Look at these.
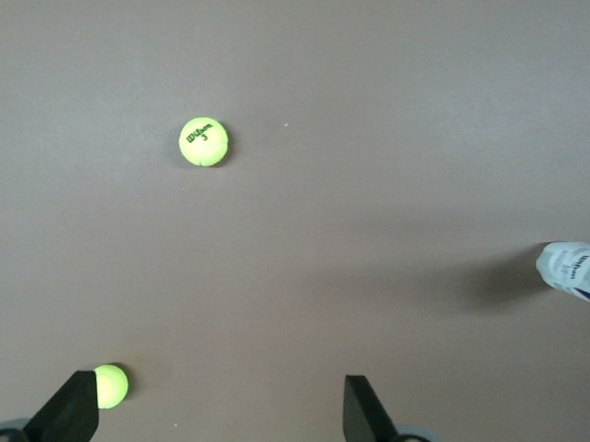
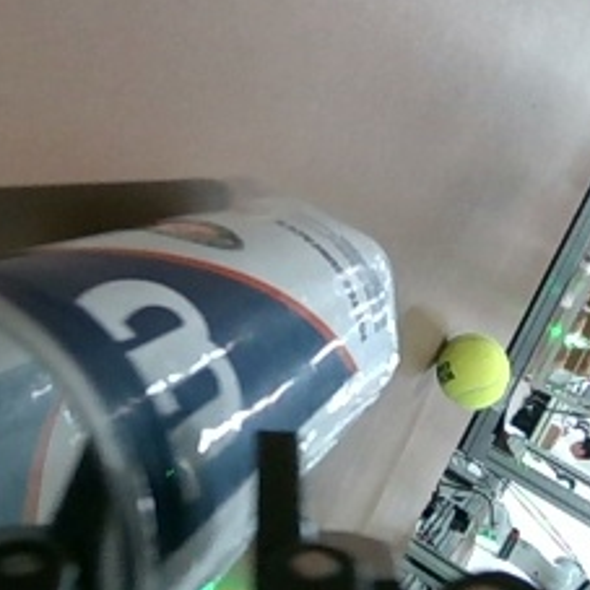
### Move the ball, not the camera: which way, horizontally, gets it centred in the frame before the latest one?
Right

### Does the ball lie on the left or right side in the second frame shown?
Right

